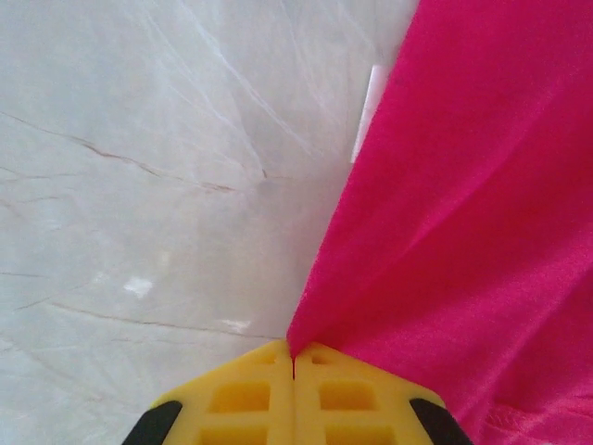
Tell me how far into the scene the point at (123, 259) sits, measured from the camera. Approx. 11.5 cm
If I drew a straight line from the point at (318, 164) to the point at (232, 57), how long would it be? Approx. 4.0 cm
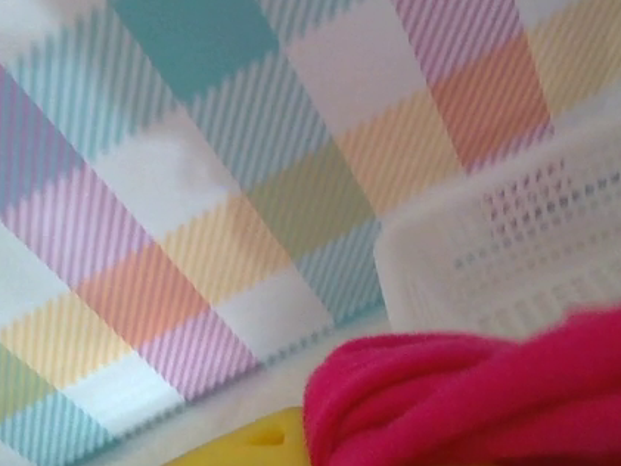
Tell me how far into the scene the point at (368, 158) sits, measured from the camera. Approx. 49.0 cm
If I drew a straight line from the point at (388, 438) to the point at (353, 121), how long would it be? Approx. 41.4 cm
